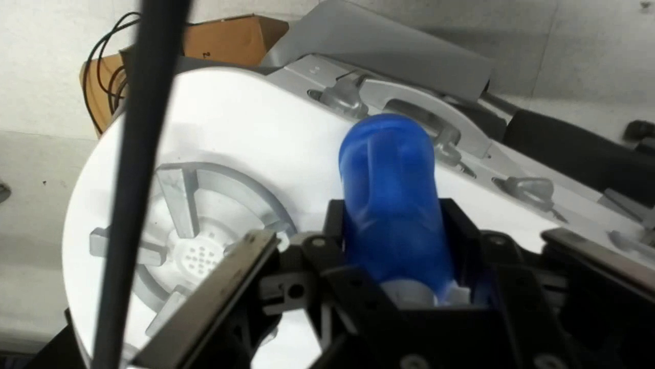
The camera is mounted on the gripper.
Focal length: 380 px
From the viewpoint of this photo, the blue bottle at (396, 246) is 0.126 metres away.
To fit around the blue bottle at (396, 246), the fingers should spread 0.038 metres.
